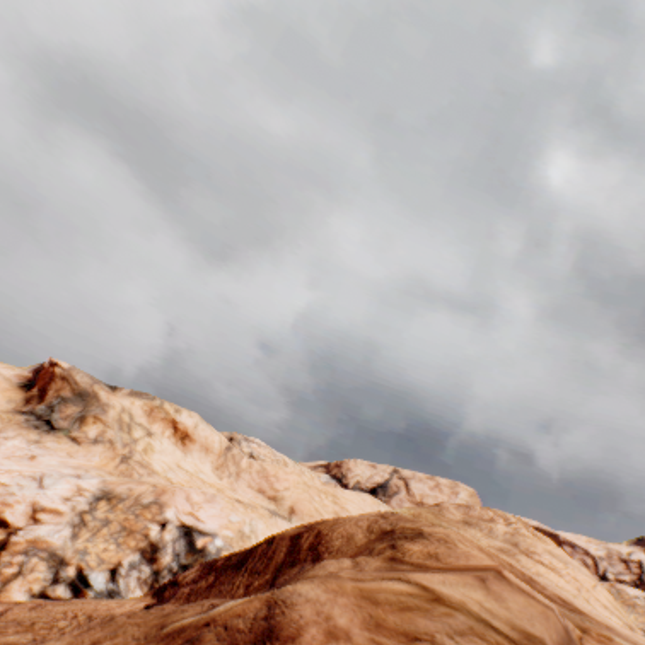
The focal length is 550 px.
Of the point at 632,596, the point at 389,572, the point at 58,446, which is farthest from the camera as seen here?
the point at 632,596

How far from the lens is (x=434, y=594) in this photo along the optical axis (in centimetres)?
716

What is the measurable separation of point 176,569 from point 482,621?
1984 cm

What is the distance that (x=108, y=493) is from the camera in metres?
24.9

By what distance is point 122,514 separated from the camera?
2364cm

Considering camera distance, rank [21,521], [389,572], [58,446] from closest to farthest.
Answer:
[389,572] → [21,521] → [58,446]

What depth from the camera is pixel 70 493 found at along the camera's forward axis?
78.4 feet

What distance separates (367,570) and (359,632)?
9.70 feet

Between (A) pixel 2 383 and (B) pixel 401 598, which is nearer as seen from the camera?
(B) pixel 401 598

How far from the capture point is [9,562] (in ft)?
66.8

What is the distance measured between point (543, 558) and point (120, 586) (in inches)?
637

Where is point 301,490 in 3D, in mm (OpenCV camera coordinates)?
(-1859, 13257, 41338)

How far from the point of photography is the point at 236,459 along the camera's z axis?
4261cm

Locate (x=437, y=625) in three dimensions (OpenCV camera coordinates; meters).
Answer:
(1.31, 3.60, 6.37)

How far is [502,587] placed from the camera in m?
7.86

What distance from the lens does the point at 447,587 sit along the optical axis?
7.50 meters

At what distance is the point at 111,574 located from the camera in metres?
21.1

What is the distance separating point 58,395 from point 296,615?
34.2 metres

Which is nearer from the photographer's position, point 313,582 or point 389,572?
point 313,582

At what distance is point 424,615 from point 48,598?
19347 mm

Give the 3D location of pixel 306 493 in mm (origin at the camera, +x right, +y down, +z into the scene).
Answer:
(-1462, 13480, 41244)

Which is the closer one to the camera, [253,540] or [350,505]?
[253,540]

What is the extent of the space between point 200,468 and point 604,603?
100ft
